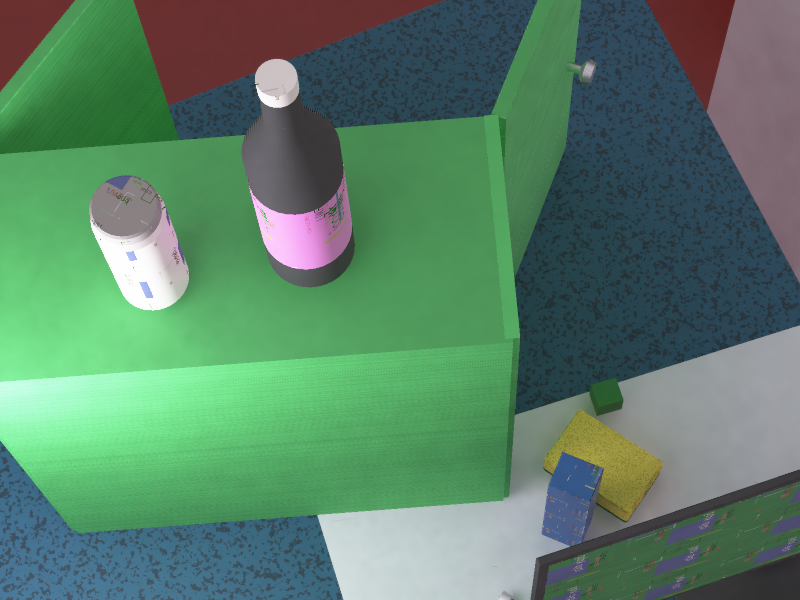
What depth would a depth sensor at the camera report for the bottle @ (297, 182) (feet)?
4.5 ft.
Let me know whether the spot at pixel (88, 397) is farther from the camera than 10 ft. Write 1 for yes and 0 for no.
0
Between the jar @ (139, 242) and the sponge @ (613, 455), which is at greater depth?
The sponge.
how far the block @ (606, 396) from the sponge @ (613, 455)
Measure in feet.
0.2 ft.
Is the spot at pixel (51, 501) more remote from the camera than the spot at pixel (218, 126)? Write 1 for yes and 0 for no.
0
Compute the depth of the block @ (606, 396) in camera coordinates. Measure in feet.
6.6 ft.
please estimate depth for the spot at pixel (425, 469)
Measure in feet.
6.1 ft.
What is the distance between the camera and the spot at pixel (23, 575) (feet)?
6.5 ft.
